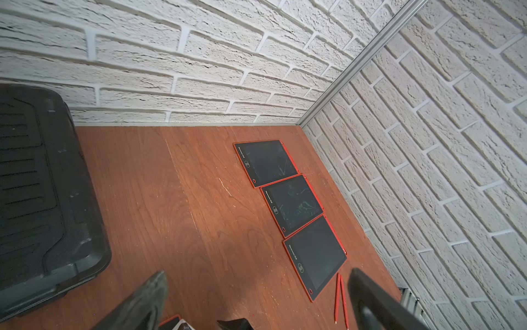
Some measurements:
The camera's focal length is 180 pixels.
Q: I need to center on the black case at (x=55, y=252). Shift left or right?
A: left
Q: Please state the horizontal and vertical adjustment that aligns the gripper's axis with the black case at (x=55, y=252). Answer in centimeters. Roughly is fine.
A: 23 to the left / 8 down
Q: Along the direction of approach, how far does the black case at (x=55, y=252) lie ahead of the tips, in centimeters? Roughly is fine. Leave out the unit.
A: 8
